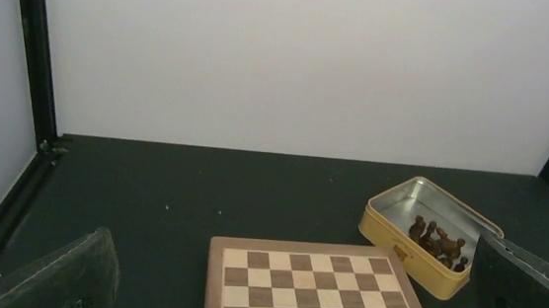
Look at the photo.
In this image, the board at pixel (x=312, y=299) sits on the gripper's right.
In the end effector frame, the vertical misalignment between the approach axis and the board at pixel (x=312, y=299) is 0.35 metres down.
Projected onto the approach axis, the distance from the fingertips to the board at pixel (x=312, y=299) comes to 0.28 metres.
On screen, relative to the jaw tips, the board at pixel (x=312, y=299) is lower.
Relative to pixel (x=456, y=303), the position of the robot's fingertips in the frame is higher.
